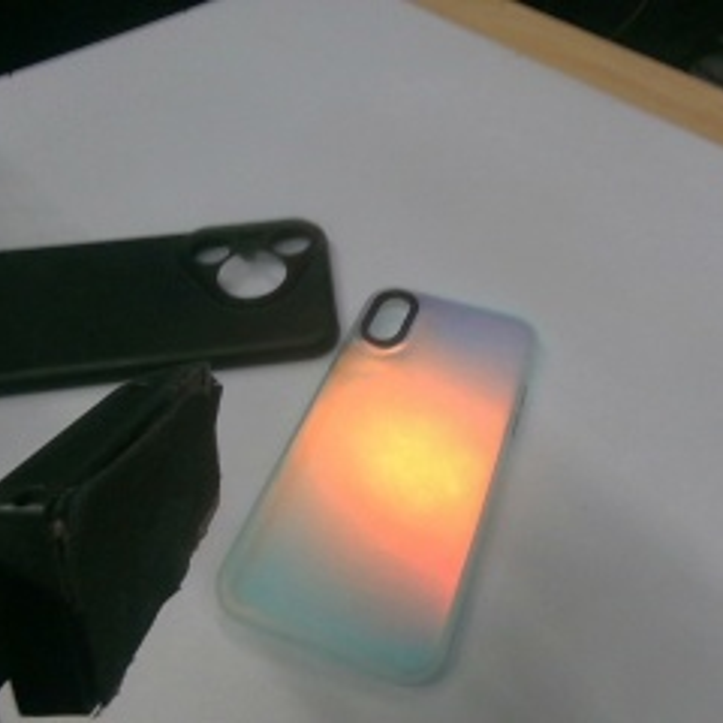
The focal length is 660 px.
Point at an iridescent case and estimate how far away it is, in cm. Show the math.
Position in the image: (387, 465)
Edge pixels: (286, 451), (486, 507)
Span in the image = sqrt((486 - 286)^2 + (507 - 451)^2) = 208 px
Physical span ≈ 7.4 cm
Depth = focal length * physical span / span in the image = 660 * 7.4 / 208 = 23.5 cm
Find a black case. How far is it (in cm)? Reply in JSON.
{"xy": [115, 308], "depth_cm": 26.6}
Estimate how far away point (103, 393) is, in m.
0.253
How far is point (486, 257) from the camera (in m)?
0.306
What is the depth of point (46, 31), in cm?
84.4
